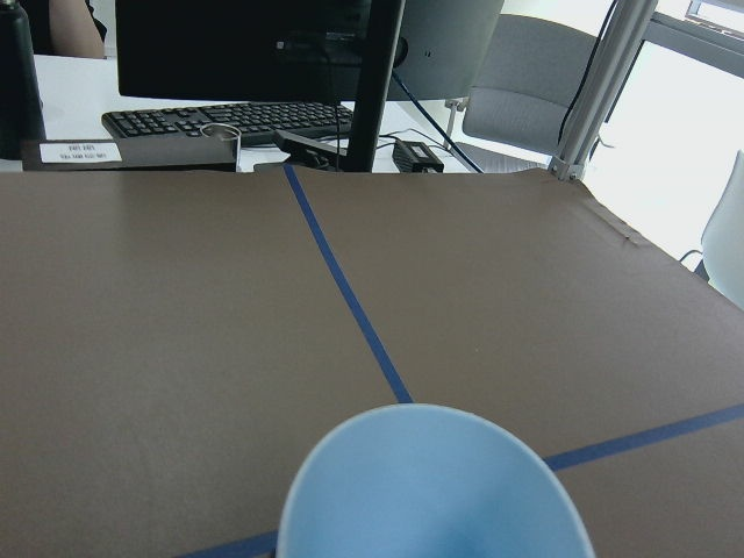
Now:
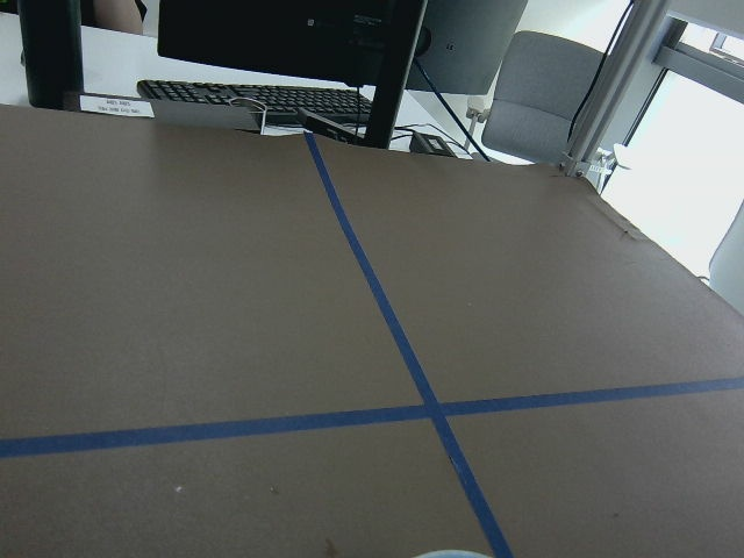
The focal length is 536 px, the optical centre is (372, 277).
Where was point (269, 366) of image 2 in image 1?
[269, 463]
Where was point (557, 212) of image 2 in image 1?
[555, 223]
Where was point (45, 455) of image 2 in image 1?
out of view
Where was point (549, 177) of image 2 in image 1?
[541, 183]
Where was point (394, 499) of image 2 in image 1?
out of view
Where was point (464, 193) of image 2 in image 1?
[457, 214]
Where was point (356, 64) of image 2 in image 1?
[332, 82]
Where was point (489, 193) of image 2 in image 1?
[483, 210]
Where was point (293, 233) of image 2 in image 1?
[281, 288]
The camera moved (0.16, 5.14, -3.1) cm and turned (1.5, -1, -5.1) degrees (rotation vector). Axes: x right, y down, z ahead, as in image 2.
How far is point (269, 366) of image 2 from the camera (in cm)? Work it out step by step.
Match in image 1: (269, 463)
Lens distortion: small
Corrected for the turn = (269, 463) rotated by (-1.5, 1, 5.1) degrees = (261, 469)
Shift in y = 469 − 366 = 103 px
Pixels from centre = 469 − 277 = 192 px
Depth = (focal length × move down − pixels from centre × move ahead) ÷ shift = (536 × 5.14 − 192 × (-3.1)) ÷ 103 = (2755.04 − (-595.2)) ÷ 103 = 3350.24 ÷ 103 = 32.5 cm
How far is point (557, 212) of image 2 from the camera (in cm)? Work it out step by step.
Match in image 1: (555, 223)
Lens distortion: small
Corrected for the turn = (555, 223) rotated by (-1.5, 1, 5.1) degrees = (569, 254)
Shift in y = 254 − 212 = 42 px
Pixels from centre = 254 − 277 = -23 px
Depth = (focal length × move down − pixels from centre × move ahead) ÷ shift = (536 × 5.14 − (-23) × (-3.1)) ÷ 42 = (2755.04 − 71.3) ÷ 42 = 2683.74 ÷ 42 = 63.9 cm
